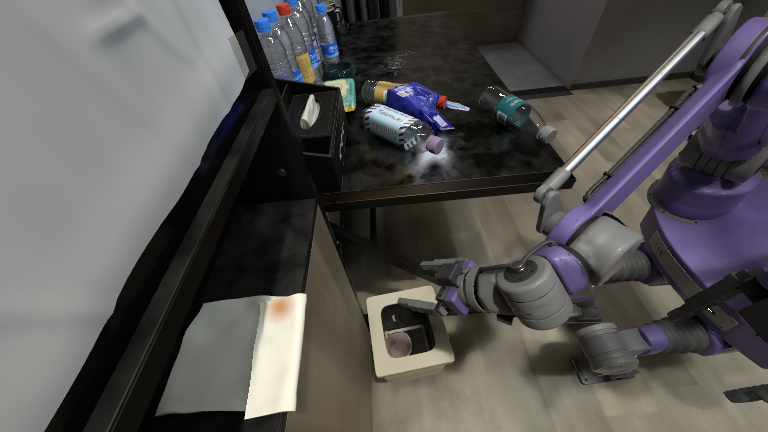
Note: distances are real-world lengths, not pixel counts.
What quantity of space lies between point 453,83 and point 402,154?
14.39 inches

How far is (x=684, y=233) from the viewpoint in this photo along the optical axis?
2.144ft

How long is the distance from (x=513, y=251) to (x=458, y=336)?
0.491 meters

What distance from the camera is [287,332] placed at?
0.320m

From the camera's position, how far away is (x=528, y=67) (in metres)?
2.484

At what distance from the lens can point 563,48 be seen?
2.182 m

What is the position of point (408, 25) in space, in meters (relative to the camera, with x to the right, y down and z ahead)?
(0.108, -0.843, 1.203)

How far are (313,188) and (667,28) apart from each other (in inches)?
109.88

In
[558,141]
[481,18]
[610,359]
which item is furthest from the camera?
[481,18]

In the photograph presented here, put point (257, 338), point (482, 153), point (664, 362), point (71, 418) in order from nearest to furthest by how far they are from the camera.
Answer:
point (71, 418) < point (257, 338) < point (482, 153) < point (664, 362)

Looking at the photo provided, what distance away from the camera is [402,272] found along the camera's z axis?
4.124 ft

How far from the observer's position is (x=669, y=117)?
14.84 inches

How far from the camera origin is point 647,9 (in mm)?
1777

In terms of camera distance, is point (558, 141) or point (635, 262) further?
point (558, 141)

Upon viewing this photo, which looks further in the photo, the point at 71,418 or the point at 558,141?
the point at 558,141

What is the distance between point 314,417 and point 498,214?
4.248 ft

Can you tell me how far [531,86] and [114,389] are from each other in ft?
9.102

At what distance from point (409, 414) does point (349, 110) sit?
3.228 feet

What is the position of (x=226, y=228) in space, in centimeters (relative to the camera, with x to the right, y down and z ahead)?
(-25.7, 2.0, 44.3)

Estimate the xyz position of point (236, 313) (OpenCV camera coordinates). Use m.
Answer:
(-0.189, 0.125, 0.349)

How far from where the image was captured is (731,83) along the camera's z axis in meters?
0.350

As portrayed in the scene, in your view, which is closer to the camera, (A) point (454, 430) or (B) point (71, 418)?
(B) point (71, 418)

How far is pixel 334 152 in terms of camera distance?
0.515m
